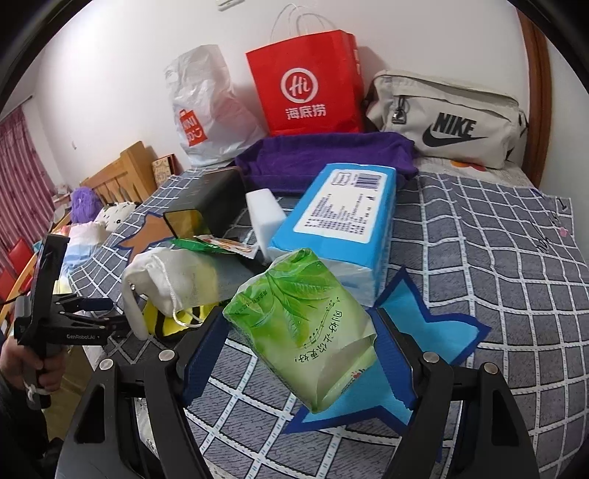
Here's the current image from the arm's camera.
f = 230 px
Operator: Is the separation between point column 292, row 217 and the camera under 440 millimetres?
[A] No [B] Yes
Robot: B
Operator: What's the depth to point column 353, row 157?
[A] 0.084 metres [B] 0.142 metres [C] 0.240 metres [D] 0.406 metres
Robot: D
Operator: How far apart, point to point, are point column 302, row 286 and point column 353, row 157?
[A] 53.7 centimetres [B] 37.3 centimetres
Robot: B
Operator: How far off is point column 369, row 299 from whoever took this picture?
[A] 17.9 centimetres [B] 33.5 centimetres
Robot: A
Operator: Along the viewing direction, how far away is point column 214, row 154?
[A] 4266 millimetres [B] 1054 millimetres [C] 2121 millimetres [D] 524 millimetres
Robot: D
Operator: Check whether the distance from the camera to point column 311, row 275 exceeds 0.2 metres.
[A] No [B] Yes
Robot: A
